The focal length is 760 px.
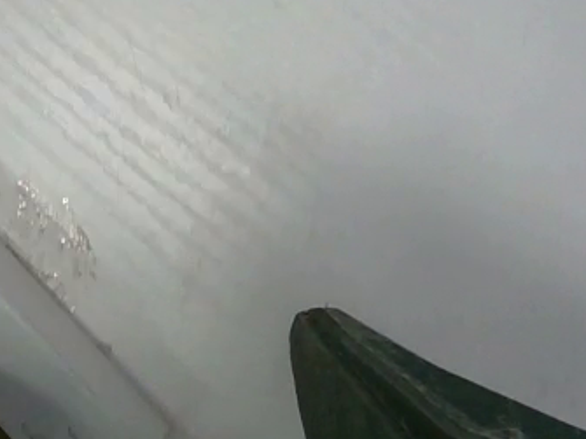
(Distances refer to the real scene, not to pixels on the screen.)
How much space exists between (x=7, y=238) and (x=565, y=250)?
0.362 feet

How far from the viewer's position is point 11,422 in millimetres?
147

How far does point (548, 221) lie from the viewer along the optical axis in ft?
0.513

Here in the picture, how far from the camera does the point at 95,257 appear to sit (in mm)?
155

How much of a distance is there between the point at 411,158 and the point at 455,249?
1.9cm

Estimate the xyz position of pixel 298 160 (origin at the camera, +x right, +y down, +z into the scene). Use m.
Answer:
(0.000, -0.012, 0.156)

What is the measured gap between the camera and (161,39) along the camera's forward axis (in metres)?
0.157

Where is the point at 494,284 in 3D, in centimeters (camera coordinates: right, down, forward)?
(3.7, 1.2, 15.6)

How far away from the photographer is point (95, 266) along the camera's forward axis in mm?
155

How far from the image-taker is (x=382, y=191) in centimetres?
15.6

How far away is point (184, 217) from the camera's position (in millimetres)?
156

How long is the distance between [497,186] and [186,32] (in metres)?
0.068

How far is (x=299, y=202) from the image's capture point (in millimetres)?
156

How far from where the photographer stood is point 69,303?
0.508ft

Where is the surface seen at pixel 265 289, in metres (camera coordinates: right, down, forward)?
(-0.006, 0.014, 0.156)

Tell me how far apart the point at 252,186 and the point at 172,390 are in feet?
0.148
